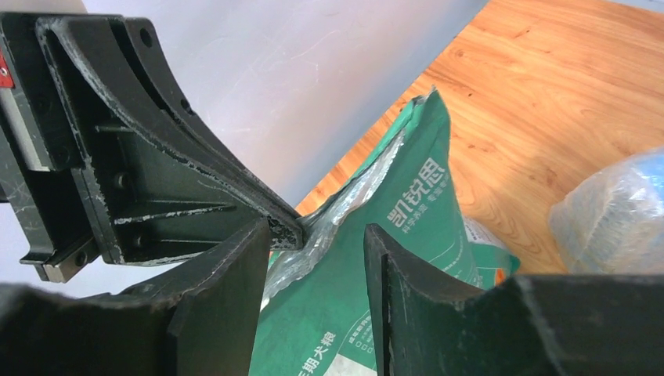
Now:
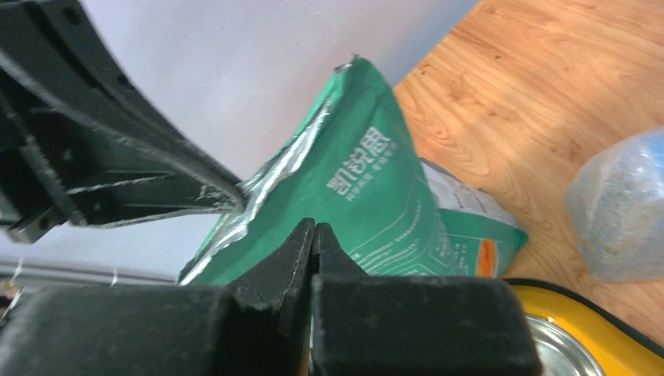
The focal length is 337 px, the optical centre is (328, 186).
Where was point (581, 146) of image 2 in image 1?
[557, 173]
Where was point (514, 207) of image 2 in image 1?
[502, 233]
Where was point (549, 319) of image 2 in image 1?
hidden
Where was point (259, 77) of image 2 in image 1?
[244, 116]
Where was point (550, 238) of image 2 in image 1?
[539, 261]
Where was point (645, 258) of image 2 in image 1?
[638, 274]
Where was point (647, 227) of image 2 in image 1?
[646, 243]
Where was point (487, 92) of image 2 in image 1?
[464, 126]
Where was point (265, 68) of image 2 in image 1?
[249, 106]
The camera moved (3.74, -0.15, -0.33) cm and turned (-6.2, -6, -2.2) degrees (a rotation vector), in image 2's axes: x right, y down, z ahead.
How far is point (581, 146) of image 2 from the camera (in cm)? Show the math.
In image 1: (557, 173)
Lens distortion: small
With the camera's turn undone = (557, 173) rotated by (6.2, 6, 2.2) degrees = (616, 144)
Parallax in x = 616 - 581 = 35 px
Pixels from centre = 616 - 328 = 288 px
Depth = (focal length * move right - pixels from centre * move ahead) / parallax = (337 * 3.74 - 288 * (-0.33)) / 35 = (1260.38 - (-95.04)) / 35 = 1355.42 / 35 = 38.7 cm
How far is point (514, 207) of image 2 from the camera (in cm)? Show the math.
In image 1: (502, 233)
Lens distortion: small
With the camera's turn undone = (502, 233) rotated by (6.2, 6, 2.2) degrees = (546, 206)
Parallax in x = 546 - 514 = 32 px
Pixels from centre = 546 - 328 = 218 px
Depth = (focal length * move right - pixels from centre * move ahead) / parallax = (337 * 3.74 - 218 * (-0.33)) / 32 = (1260.38 - (-71.94)) / 32 = 1332.32 / 32 = 41.6 cm
